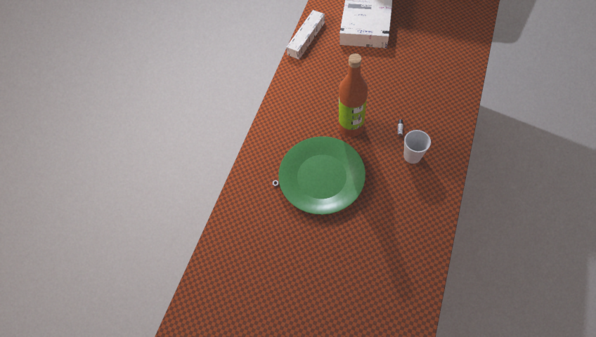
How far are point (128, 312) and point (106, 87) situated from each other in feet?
4.010

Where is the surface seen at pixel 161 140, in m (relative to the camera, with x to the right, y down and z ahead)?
(-0.683, -0.142, 2.101)

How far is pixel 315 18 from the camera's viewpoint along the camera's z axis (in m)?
1.435

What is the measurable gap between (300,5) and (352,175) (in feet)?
5.226

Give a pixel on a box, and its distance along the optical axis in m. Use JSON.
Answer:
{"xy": [365, 23], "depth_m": 1.386}

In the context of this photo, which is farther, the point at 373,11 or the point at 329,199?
the point at 373,11

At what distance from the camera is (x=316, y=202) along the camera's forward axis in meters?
1.164

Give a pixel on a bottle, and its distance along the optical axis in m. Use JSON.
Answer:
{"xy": [352, 99], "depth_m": 1.093}

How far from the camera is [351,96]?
1088mm

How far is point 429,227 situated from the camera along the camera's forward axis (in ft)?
3.657

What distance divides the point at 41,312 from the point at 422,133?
1.691 metres

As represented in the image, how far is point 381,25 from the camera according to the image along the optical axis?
1.376 metres

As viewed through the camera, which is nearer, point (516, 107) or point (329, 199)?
point (329, 199)

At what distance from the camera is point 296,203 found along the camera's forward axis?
115.4 cm

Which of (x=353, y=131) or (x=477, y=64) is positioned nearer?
(x=353, y=131)

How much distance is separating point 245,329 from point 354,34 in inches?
37.49

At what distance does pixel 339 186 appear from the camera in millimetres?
1185

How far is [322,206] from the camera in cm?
115.2

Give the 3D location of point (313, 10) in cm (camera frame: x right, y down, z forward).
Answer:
(5.2, -54.5, 145.2)

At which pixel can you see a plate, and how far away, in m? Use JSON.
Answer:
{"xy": [322, 175], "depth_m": 1.205}
